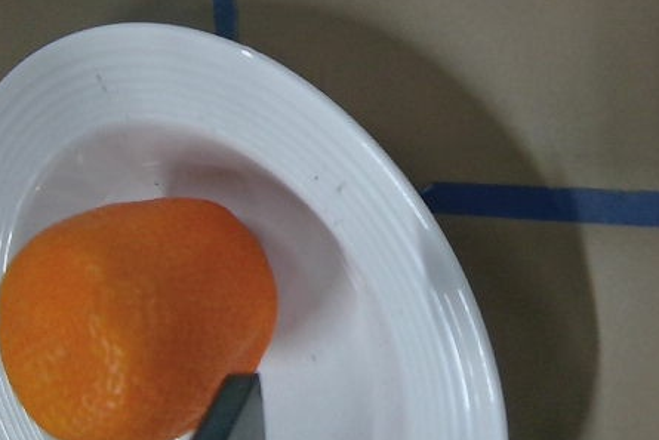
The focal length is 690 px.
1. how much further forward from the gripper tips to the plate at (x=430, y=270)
1.5 centimeters.
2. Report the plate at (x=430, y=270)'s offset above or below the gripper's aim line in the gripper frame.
Up by 2.3 centimeters.
